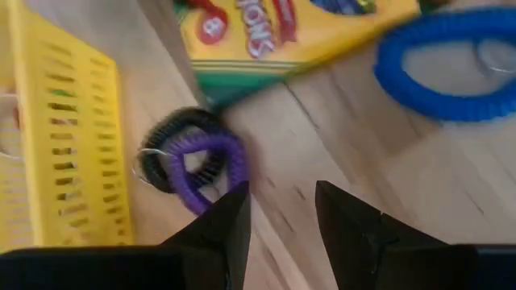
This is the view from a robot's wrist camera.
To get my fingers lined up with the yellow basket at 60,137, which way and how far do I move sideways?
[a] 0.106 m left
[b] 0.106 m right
[a] 0.106 m left
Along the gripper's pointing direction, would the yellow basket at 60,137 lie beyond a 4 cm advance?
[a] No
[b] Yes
[a] No
